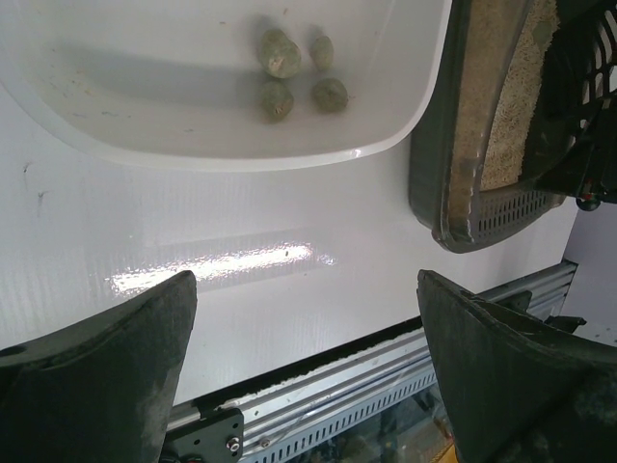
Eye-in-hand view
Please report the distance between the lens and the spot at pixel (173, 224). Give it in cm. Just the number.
28.8
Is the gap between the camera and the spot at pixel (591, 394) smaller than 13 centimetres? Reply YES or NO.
YES
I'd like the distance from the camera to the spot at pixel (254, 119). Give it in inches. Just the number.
11.4
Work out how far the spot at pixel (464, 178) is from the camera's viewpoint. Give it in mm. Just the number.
357
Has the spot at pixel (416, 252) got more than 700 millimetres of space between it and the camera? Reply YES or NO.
NO
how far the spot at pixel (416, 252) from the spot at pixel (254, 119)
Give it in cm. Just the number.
28.5
